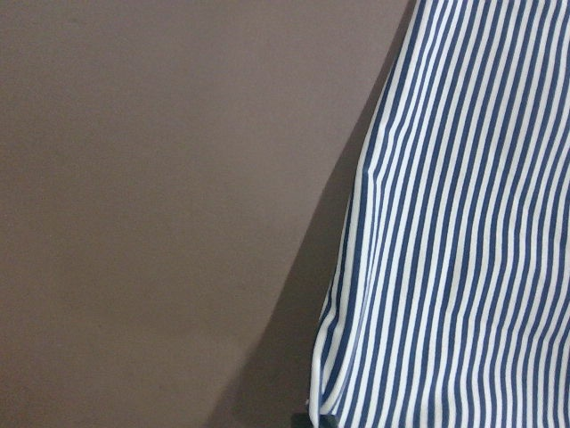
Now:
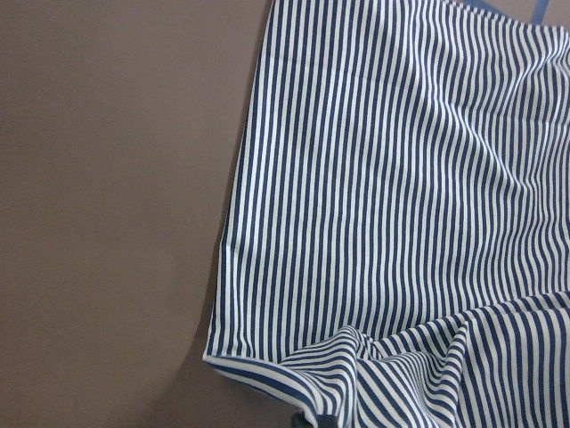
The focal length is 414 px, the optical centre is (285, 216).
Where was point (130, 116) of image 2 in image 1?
[92, 89]
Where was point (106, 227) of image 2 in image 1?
[52, 237]
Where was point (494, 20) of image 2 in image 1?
out of view
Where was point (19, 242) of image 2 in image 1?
out of view
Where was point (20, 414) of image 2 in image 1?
out of view
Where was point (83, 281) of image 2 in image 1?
[18, 308]
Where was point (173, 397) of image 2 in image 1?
out of view
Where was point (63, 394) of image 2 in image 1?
out of view
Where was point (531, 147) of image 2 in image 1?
out of view
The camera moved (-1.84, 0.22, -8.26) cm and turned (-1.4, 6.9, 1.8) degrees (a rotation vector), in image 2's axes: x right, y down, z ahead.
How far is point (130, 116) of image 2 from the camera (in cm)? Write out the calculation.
In image 1: (92, 89)
Lens distortion: small
Corrected for the turn = (92, 89) rotated by (1.4, -6.9, -1.8) degrees = (21, 76)
Parallax in x = 21 - 130 = -109 px
Pixels from centre = 21 - 285 = -264 px
Depth = (focal length × move right - pixels from centre × move ahead) / parallax = (414 × (-1.84) - (-264) × (-8.26)) / (-109) = (-761.76 - 2180.64) / (-109) = -2942.4 / (-109) = 27.0 cm
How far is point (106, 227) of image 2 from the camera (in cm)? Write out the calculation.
In image 1: (52, 237)
Lens distortion: small
Corrected for the turn = (52, 237) rotated by (1.4, -6.9, -1.8) degrees = (-18, 237)
Parallax in x = -18 - 106 = -124 px
Pixels from centre = -18 - 285 = -303 px
Depth = (focal length × move right - pixels from centre × move ahead) / parallax = (414 × (-1.84) - (-303) × (-8.26)) / (-124) = (-761.76 - 2502.78) / (-124) = -3264.54 / (-124) = 26.3 cm
